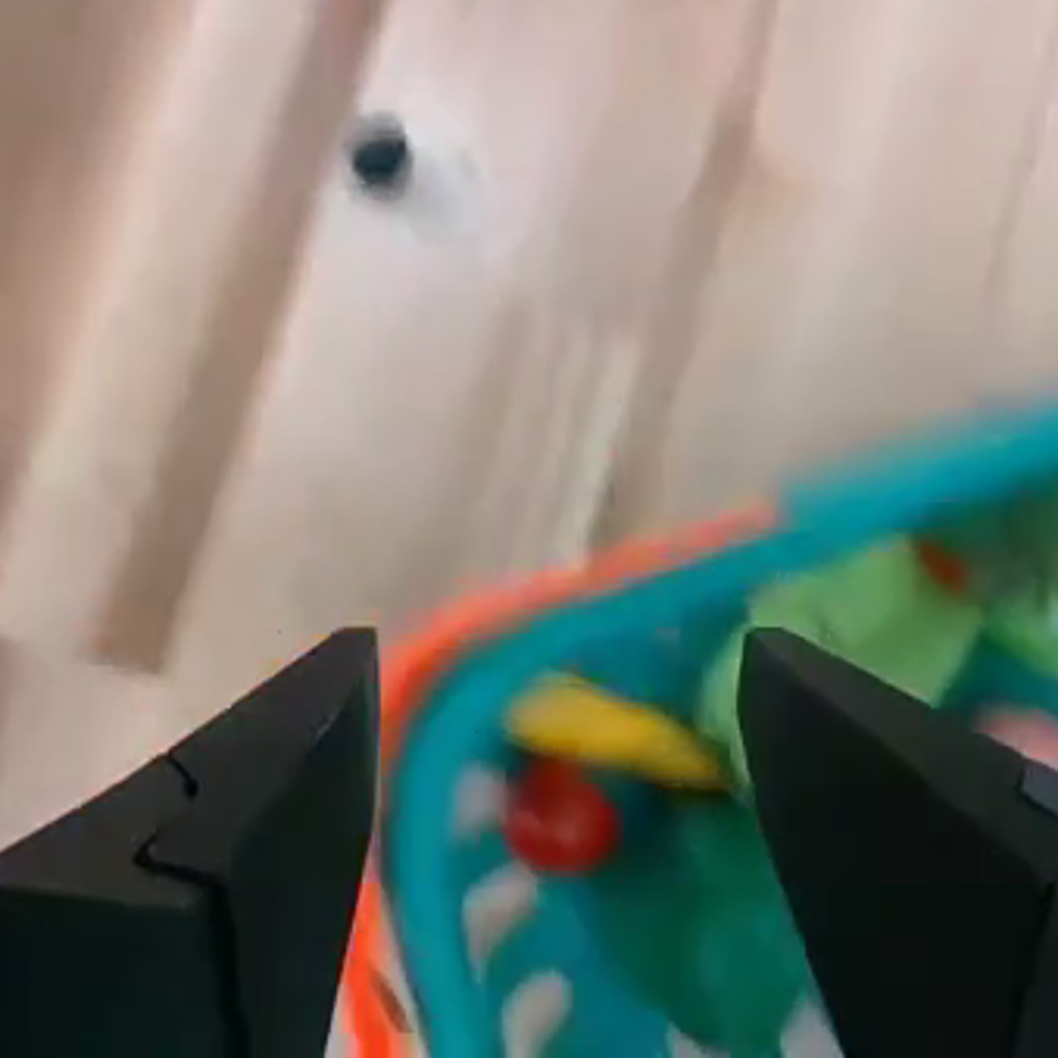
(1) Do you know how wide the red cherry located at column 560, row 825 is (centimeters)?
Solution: approximately 2.7 cm
